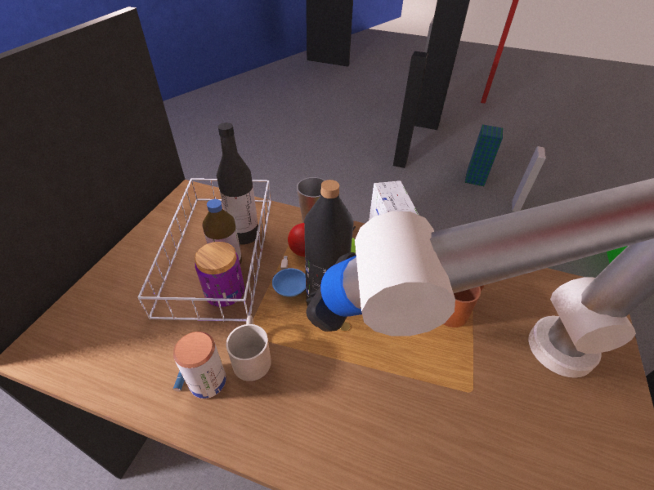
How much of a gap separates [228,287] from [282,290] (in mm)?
126

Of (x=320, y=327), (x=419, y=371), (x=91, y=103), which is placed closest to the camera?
(x=320, y=327)

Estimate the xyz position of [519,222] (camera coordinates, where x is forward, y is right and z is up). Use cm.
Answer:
(41.5, 20.7, 2.4)

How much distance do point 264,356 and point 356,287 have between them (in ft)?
1.06

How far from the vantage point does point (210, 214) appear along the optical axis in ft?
2.65

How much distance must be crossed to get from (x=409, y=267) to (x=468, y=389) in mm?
463

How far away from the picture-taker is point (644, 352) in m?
1.62

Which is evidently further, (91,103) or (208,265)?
(91,103)

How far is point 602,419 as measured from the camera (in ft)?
2.23

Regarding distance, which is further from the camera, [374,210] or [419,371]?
[374,210]

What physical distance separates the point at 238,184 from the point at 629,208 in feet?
2.22

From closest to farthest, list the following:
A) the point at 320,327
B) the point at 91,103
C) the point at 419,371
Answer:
the point at 320,327 → the point at 419,371 → the point at 91,103

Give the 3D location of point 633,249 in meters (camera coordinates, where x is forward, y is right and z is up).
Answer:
(0.582, 0.463, -0.007)

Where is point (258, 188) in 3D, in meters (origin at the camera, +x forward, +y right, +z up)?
(2.360, -0.419, 0.349)

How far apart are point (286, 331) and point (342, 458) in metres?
0.26

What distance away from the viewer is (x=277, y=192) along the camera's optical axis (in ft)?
7.66

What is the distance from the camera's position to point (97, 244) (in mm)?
911

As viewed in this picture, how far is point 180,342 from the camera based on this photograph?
24.80 inches

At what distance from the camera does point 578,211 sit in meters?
0.42

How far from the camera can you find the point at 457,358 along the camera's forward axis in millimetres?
756

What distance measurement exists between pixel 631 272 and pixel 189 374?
2.310 ft

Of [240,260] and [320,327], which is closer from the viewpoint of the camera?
[320,327]

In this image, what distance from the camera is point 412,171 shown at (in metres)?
2.52
